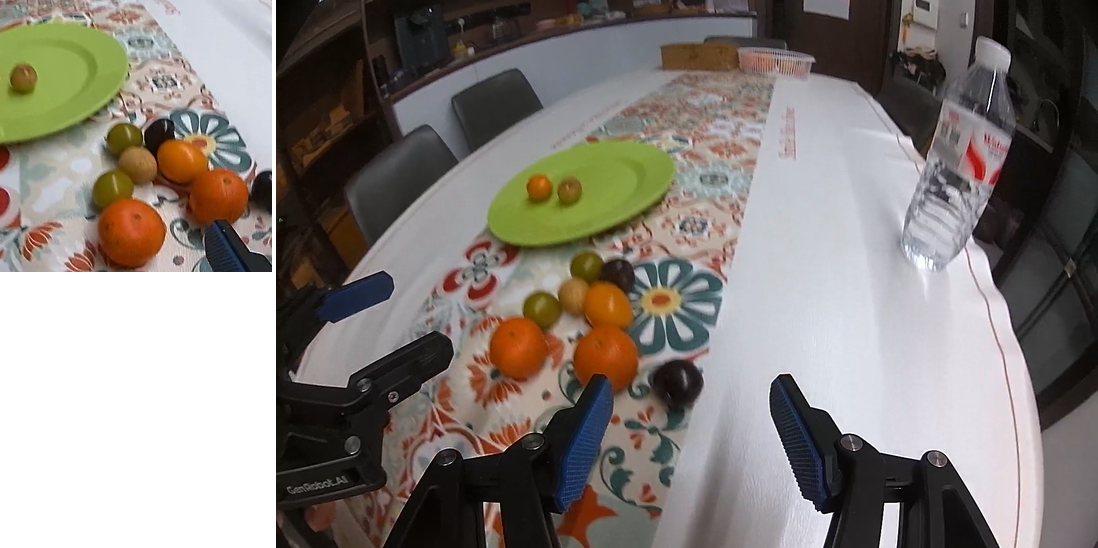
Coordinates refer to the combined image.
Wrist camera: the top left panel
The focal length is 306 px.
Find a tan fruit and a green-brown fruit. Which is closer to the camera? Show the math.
Tan fruit: at (137, 166), depth ≈ 20.8 cm
Green-brown fruit: at (24, 76), depth ≈ 28.3 cm
Depths: 20.8 < 28.3
Closer to the camera: tan fruit
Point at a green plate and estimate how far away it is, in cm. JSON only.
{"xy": [55, 51], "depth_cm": 35.1}
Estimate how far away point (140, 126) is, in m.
0.263
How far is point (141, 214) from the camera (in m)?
0.168
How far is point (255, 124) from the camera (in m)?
0.260
